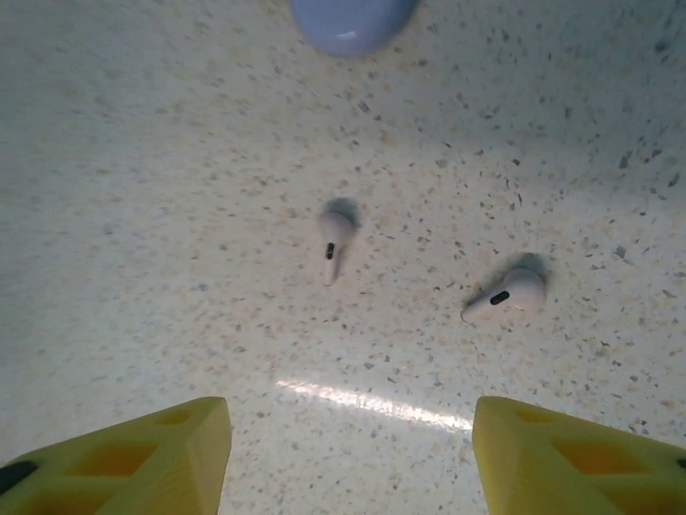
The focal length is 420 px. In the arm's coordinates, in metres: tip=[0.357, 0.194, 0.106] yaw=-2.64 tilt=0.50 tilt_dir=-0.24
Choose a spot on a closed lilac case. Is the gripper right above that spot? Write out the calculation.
Closed lilac case: pixel (352, 19)
Going straight down, the gripper lands at: (431, 317)
Offset right in the image ≈ -0.026 m
Offset up in the image ≈ 0.113 m
Image right, in the arm's axes = (cos(yaw), sin(yaw)) = (cos(-2.64), sin(-2.64)) = (-0.877, -0.481)
Image up, in the arm's axes = (-sin(yaw), cos(yaw)) = (0.481, -0.877)
Move = offset right × image right + offset up × image up = -0.026 × (-0.877, -0.481) + 0.113 × (0.481, -0.877) = (0.077, -0.087) m
New position = tip + move = (0.357, 0.194) + (0.077, -0.087) = (0.434, 0.107) m
Distance to move = √(0.077² + (-0.087)²) = 0.116 m
Lined up (within 0.02 m)? 0.116 ≥ 0.02, so no
